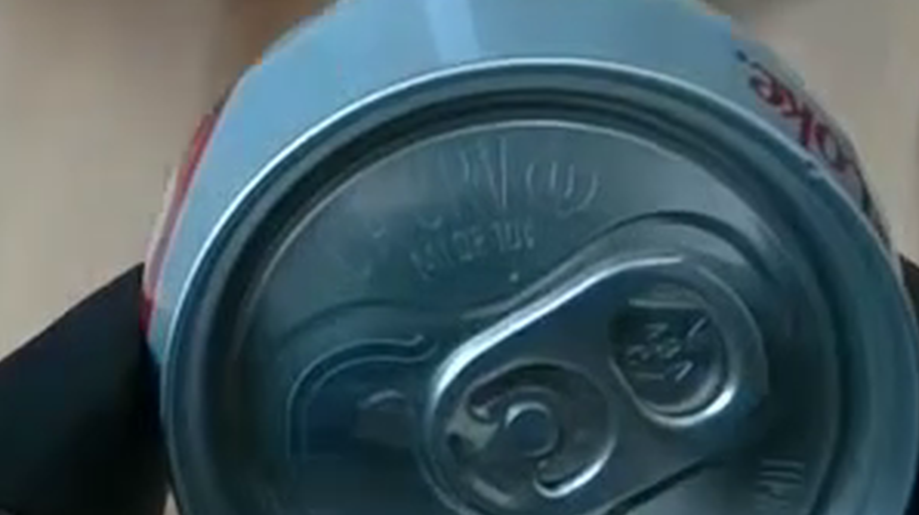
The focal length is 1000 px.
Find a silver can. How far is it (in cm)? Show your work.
Position in the image: (535, 337)
Edge pixels: (149, 319), (911, 319)
Size in the image = 911 - 149 = 762 px
Actual size ≈ 5.7 cm
Depth = focal length × actual size / size in the image = 1000 × 5.7 / 762 = 7.5 cm
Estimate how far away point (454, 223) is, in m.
0.08
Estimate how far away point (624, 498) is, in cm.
7.6
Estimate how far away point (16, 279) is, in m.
0.38
